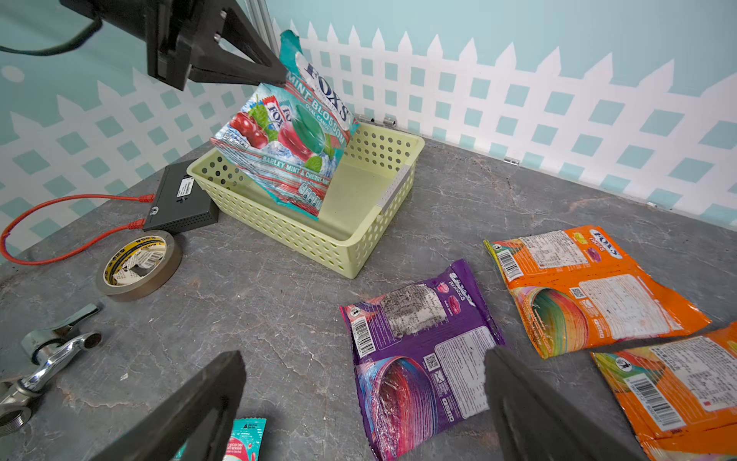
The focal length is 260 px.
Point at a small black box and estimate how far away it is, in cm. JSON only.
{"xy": [182, 210], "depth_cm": 41.3}
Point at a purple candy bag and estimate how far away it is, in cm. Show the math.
Position in the image: (423, 332)
Edges: (357, 387), (498, 331)
Apparent span = √((498 − 357)² + (387 − 331)²) = 152 px
Physical span ≈ 15.4 cm
Distance from the camera = focal length × physical span ÷ apparent span = 260 × 15.4 ÷ 152 = 26.3 cm
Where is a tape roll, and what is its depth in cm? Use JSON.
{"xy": [121, 292], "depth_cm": 33.1}
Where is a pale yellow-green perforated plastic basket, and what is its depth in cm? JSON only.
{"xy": [372, 181], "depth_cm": 45.4}
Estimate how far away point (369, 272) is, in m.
0.343
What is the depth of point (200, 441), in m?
0.078
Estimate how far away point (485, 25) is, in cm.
40.1
